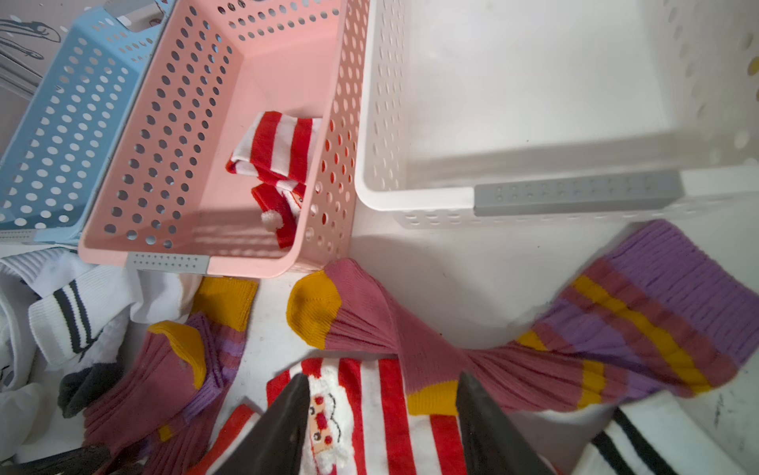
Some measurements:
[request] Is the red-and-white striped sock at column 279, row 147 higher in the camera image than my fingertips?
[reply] Yes
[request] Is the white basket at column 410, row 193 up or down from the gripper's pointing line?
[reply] Up
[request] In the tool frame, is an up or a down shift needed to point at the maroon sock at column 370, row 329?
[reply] Down
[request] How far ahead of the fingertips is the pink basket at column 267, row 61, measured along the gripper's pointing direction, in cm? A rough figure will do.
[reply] 33 centimetres
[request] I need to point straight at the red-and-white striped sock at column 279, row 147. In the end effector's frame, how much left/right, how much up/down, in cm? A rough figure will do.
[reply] Left by 9 centimetres and up by 5 centimetres
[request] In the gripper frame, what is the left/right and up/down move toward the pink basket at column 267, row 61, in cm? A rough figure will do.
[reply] Left by 15 centimetres and up by 12 centimetres
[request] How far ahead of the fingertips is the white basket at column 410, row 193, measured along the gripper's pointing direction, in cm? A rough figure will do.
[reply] 7 centimetres
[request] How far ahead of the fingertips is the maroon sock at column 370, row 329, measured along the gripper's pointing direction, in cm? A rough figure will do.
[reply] 9 centimetres
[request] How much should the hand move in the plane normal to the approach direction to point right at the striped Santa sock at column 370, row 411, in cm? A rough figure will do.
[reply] Left by 1 centimetre and down by 9 centimetres
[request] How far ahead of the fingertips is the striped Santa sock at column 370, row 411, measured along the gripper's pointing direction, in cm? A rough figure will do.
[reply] 5 centimetres
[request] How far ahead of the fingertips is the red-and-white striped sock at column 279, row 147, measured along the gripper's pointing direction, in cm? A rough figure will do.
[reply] 17 centimetres
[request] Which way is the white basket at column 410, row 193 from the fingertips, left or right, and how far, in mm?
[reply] Right by 15 millimetres
